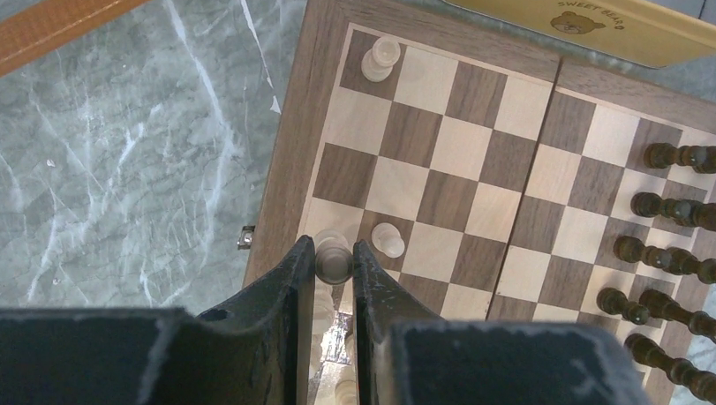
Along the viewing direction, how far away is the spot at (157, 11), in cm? 21.1 centimeters
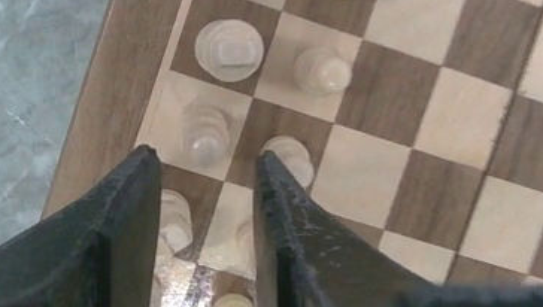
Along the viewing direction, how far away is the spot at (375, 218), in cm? 23.4 centimeters
